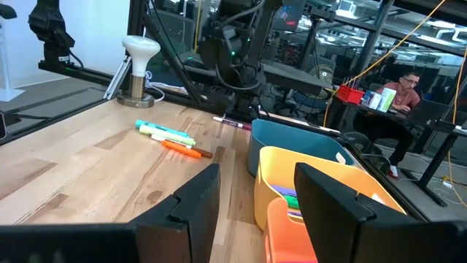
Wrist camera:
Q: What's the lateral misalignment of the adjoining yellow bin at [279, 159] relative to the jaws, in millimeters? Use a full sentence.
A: To line the gripper up with the adjoining yellow bin at [279, 159], it needs to move 67 mm to the right.
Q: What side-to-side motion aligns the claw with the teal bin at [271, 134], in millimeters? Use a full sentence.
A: In the left-right direction, the teal bin at [271, 134] is displaced from the claw by 67 mm to the right.
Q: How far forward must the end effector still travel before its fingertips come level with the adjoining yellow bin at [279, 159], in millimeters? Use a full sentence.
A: The axial distance from the jaws to the adjoining yellow bin at [279, 159] is 275 mm.
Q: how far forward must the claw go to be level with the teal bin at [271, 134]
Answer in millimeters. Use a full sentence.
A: The approach-axis offset between the TCP and the teal bin at [271, 134] is 374 mm.
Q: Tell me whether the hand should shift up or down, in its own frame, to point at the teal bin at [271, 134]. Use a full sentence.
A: For pointing at the teal bin at [271, 134], the required vertical shift in the gripper frame is down.
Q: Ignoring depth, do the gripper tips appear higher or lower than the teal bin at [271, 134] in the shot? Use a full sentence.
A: The gripper tips are lower in the shot.
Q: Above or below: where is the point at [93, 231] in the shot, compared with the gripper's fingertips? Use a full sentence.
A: The point at [93, 231] appears below the gripper's fingertips in the shot.
